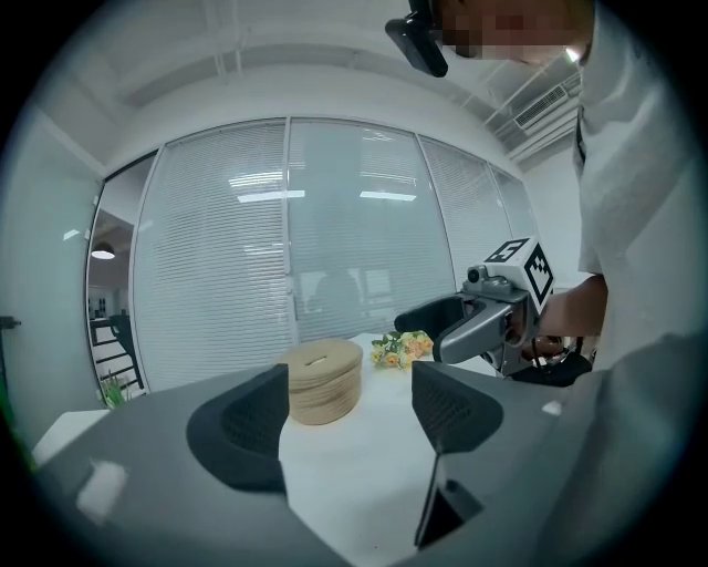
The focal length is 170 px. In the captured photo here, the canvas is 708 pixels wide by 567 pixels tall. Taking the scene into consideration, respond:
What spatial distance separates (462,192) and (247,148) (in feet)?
5.702

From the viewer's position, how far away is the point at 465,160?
51.96 inches

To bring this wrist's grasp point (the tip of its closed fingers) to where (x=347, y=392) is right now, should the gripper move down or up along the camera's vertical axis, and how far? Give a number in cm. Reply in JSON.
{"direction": "down", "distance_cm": 16.2}

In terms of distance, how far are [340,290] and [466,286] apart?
0.720 metres

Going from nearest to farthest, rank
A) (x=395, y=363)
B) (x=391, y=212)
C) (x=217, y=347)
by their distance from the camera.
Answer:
(x=395, y=363)
(x=217, y=347)
(x=391, y=212)

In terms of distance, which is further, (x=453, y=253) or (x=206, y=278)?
(x=453, y=253)

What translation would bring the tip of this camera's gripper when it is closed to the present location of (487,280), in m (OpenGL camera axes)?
(0.155, 0.056, -0.064)

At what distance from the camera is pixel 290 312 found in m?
0.815

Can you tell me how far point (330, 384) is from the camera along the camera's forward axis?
26.3cm

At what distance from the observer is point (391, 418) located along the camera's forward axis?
24.6 centimetres

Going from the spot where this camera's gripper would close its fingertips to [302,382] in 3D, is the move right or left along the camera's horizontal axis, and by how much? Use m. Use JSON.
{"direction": "left", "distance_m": 0.092}

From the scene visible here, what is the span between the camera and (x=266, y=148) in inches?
33.41

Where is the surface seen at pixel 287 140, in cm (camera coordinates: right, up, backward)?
(-45.7, 97.0, -88.0)

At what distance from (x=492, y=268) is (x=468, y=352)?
13.2 centimetres

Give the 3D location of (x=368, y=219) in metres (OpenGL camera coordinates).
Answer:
(0.087, 0.381, -0.967)

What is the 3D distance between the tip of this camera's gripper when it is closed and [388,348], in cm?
40.5

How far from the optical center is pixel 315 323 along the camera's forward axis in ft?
2.769

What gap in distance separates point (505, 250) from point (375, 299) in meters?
0.778

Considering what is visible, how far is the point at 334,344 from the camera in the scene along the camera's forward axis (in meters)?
0.394

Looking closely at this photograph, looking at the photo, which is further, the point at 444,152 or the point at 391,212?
the point at 444,152

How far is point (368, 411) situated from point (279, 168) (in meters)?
1.222

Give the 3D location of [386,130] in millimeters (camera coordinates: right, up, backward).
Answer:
(266, 1267, -1082)

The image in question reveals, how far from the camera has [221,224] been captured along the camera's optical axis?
0.767 meters

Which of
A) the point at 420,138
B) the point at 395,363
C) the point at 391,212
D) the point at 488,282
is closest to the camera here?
the point at 488,282

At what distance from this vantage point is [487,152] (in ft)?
4.853

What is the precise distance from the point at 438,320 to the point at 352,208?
0.884 meters
